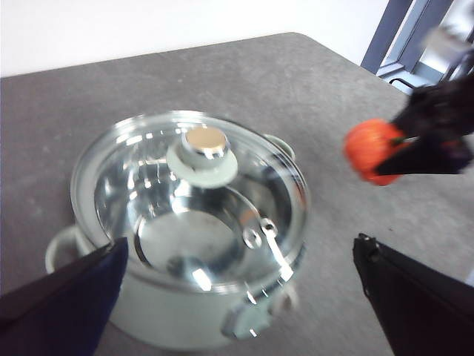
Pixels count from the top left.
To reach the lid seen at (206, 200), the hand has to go left.
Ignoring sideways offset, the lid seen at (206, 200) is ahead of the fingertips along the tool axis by 31.6 centimetres.
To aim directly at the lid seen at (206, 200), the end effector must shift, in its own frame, down.
